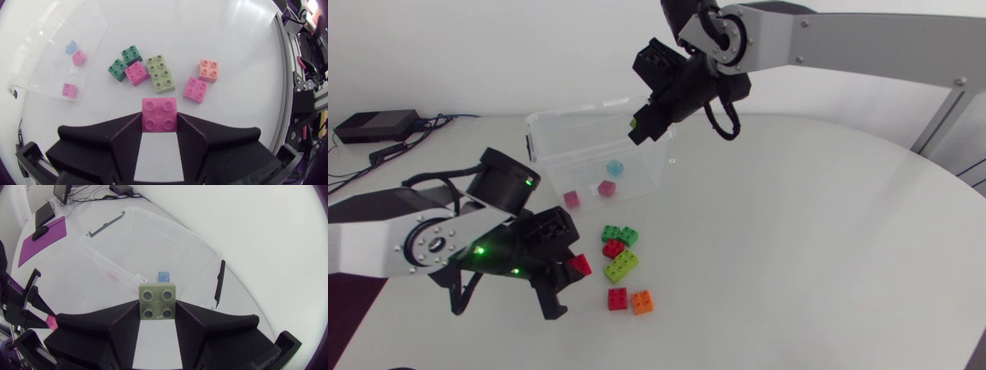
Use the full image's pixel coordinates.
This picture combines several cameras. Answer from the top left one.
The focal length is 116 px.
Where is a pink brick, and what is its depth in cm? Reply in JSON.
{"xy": [159, 114], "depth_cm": 9.4}
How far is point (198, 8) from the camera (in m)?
0.254
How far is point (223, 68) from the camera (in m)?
0.191
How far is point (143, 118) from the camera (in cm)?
9.4
